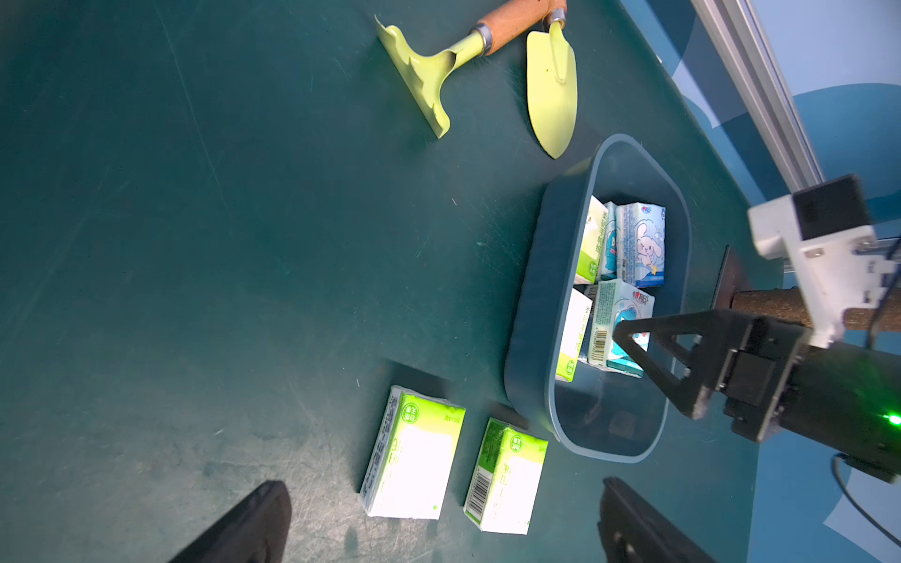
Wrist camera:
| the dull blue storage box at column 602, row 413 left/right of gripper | Right |
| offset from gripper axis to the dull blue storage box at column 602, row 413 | Right: 157 mm; down: 150 mm |
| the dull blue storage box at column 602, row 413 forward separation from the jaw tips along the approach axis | 170 mm |
